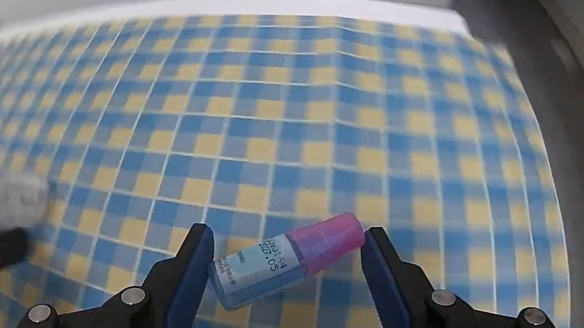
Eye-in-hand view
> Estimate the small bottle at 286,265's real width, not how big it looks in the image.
0.7 inches.
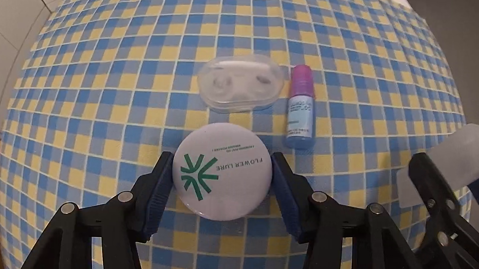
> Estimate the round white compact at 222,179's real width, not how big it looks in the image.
2.0 inches.
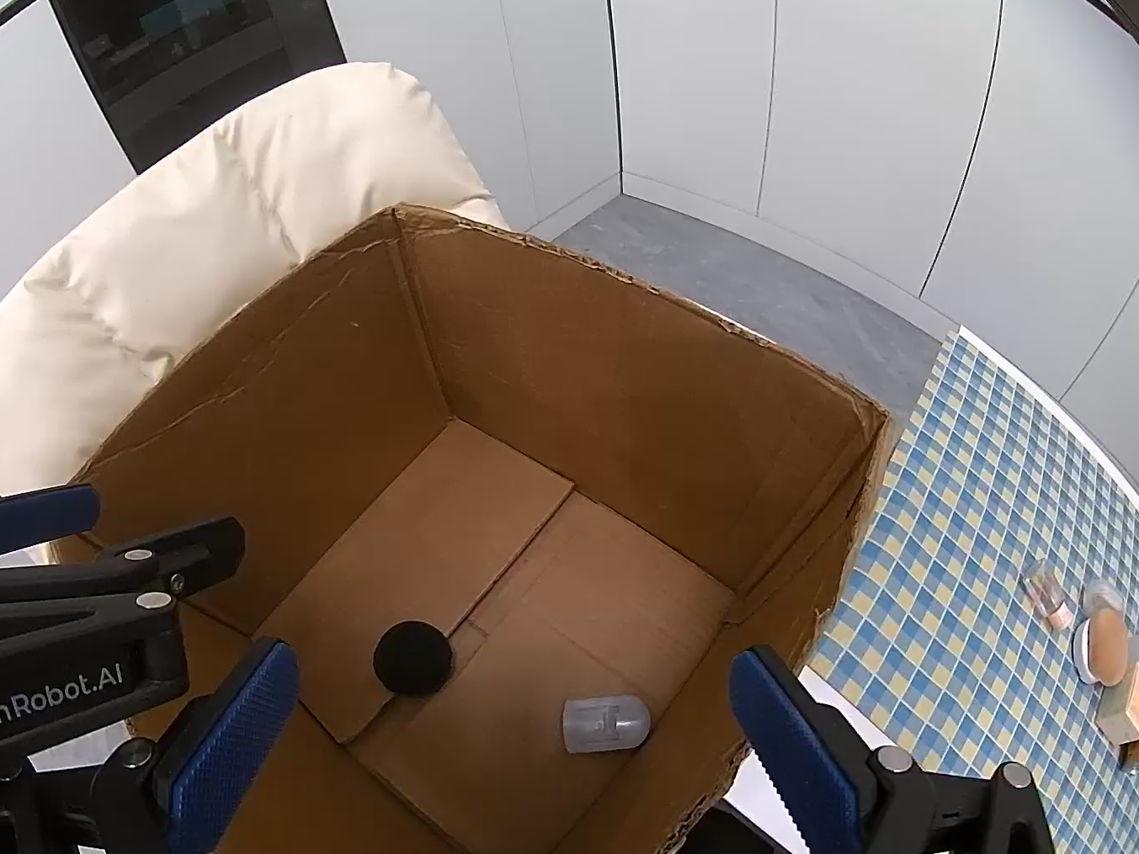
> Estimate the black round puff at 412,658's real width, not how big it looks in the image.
2.2 inches.
